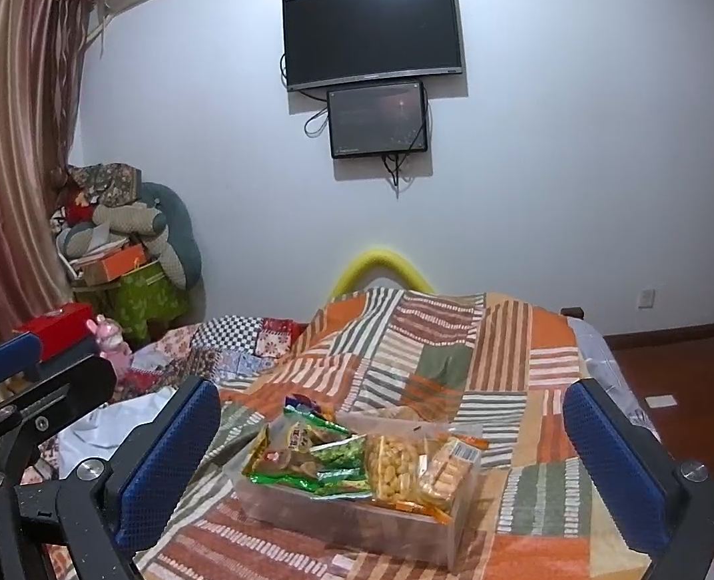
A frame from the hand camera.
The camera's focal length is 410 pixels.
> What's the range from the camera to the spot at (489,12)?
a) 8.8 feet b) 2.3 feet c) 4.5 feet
c)
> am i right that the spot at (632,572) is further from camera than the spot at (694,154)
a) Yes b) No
b)
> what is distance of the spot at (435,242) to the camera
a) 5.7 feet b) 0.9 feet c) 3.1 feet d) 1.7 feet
a)
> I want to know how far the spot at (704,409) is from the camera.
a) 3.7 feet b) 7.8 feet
a)
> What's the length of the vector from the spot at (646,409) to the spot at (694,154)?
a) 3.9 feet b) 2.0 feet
a)
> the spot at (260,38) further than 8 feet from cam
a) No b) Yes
a)
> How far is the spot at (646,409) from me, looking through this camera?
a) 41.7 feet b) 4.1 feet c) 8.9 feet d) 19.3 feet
b)
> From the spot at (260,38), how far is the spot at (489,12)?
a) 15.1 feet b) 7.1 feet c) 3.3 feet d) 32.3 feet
c)
